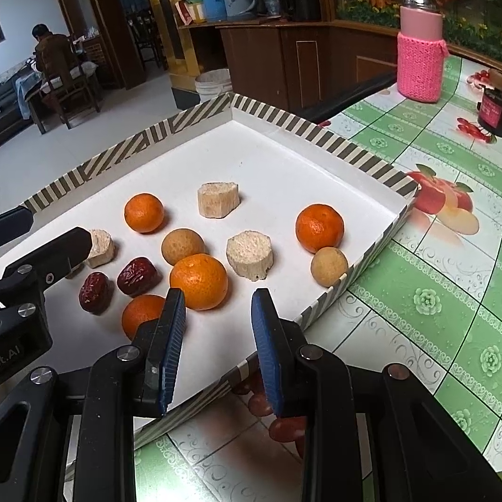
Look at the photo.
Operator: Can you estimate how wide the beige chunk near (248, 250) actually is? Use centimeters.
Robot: Maybe 2.7 centimeters.
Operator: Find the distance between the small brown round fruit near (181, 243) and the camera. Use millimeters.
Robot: I'd say 183 millimeters.
